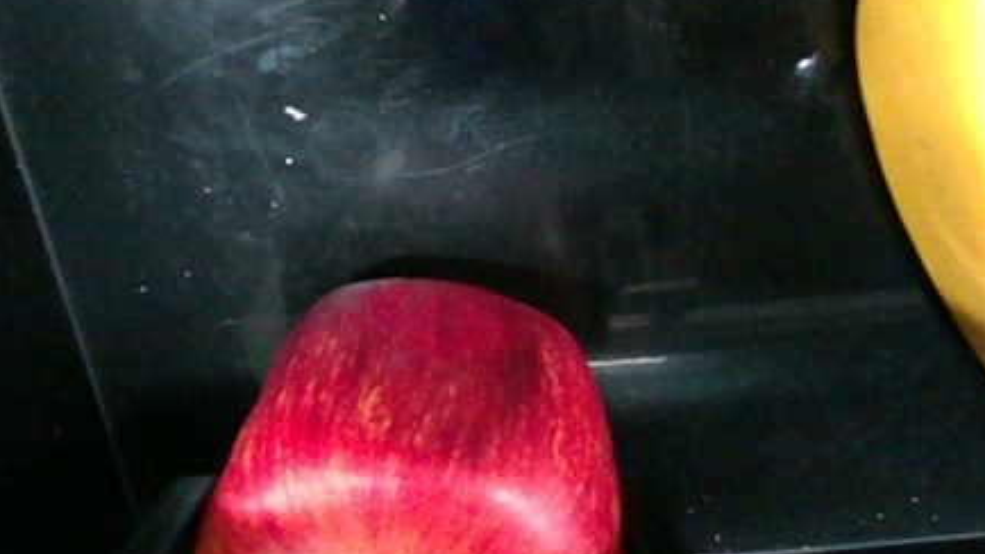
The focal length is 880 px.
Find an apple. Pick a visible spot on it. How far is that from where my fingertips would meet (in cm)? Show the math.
Where the fingertips would meet: at (419, 510), depth: about 16.4 cm
Apple: at (409, 541), depth: about 11.9 cm
Ahead = object depth - fingertip depth = 11.9 - 16.4 = -4.5 cm
Right of the fingertips: about 0.2 cm
Down from the fingertips: about -1.3 cm
Distance = sqrt(ahead^2 + right^2 + down^2) = sqrt((-4.5)^2 + 0.2^2 + (-1.3)^2) = 4.7 cm
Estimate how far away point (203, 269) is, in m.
0.17
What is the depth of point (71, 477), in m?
0.17
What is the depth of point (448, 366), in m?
0.14
